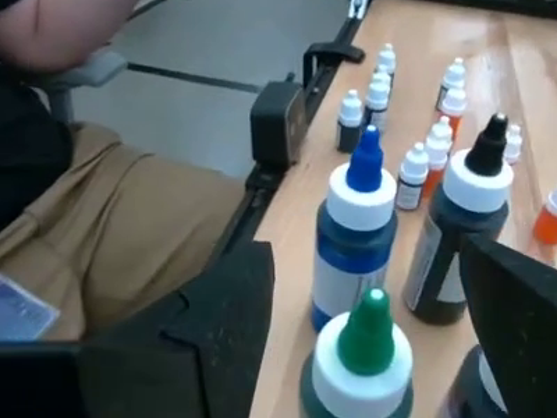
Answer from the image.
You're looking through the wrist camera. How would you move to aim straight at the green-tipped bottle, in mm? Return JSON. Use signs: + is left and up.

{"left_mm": 2, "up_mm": -49}

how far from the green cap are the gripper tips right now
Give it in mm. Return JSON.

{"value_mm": 34}

